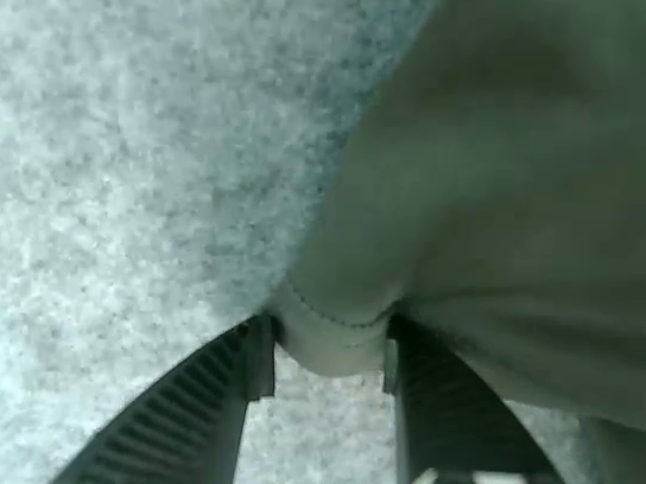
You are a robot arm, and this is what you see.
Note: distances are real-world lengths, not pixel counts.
measured distance the spot at pixel (x=14, y=375) to the spot at pixel (x=515, y=61):
4.9 inches
distance camera to the spot at pixel (x=229, y=172):
4.1 inches
the spot at pixel (x=133, y=209) distance from viewpoint:
4.2 inches
